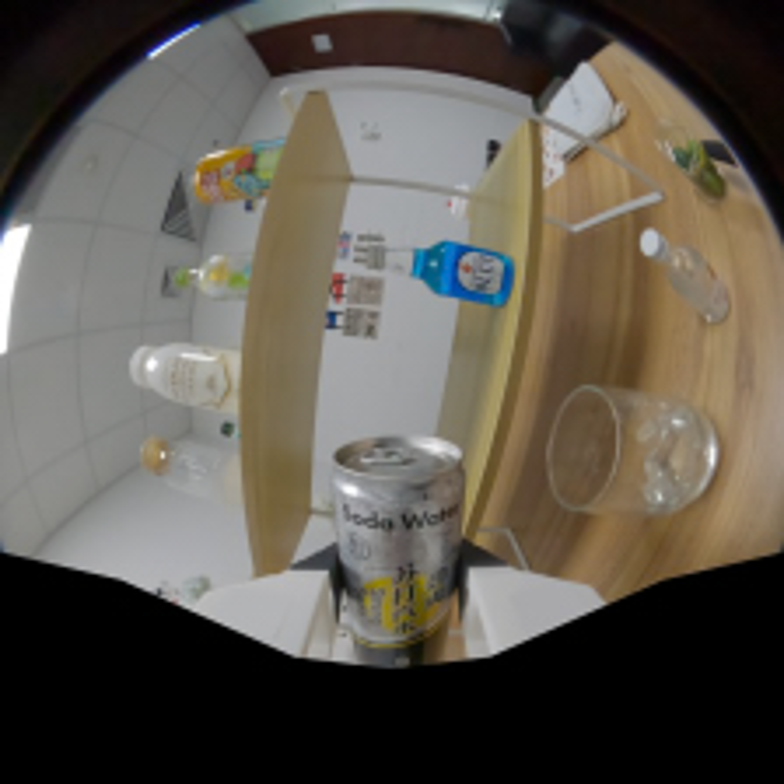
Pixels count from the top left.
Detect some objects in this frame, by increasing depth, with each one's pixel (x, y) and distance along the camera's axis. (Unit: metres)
- blue bottle: [446, 267]; 0.183 m
- small clear glass bottle: [222, 278]; 0.188 m
- white bottle: [187, 372]; 0.198 m
- wooden shelf: [285, 313]; 0.219 m
- wooden shelf: [488, 358]; 0.224 m
- small clear glass bottle: [201, 470]; 0.228 m

